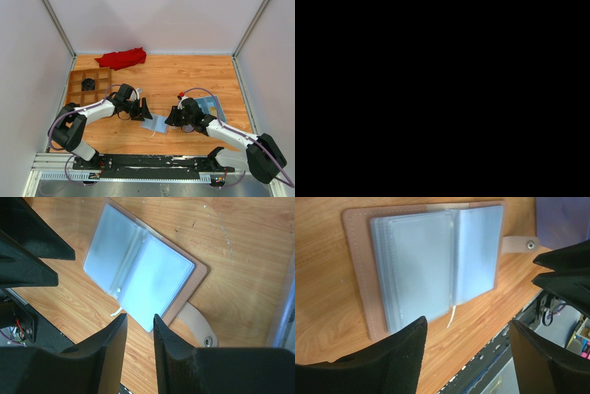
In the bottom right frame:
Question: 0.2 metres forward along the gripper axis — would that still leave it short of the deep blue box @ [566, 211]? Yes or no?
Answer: No

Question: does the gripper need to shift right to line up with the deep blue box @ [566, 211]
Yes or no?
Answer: Yes

